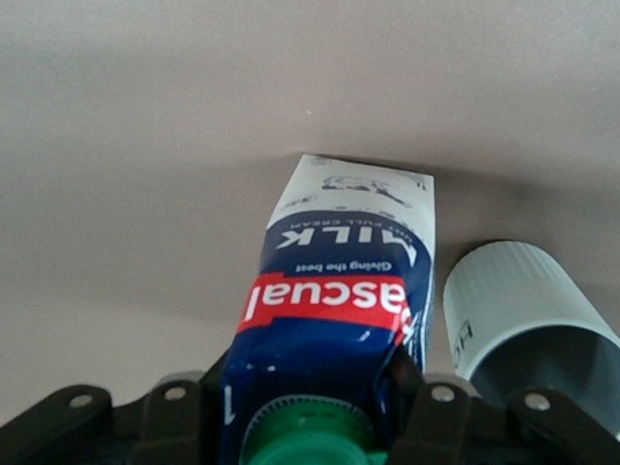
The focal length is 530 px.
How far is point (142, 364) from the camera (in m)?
0.350
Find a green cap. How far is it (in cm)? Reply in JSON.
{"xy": [309, 445], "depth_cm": 11.6}
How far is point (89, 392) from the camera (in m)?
0.114
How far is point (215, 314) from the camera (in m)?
0.338
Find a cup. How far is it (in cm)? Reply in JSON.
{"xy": [523, 329], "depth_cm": 23.6}
